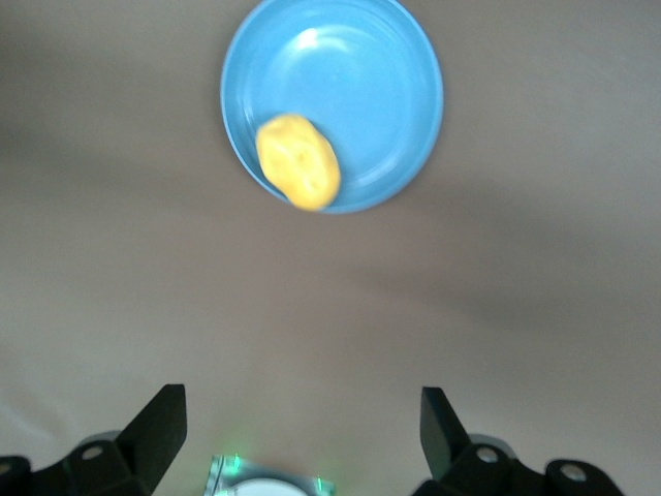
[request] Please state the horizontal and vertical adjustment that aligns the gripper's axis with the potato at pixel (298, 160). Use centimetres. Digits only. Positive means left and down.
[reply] +1.7, -11.5
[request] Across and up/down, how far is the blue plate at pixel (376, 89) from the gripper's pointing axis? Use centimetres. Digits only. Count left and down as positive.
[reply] -5.3, -18.2
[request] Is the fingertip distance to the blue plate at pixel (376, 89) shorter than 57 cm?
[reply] Yes
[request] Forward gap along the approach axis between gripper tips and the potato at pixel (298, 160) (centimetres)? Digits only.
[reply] 20.3
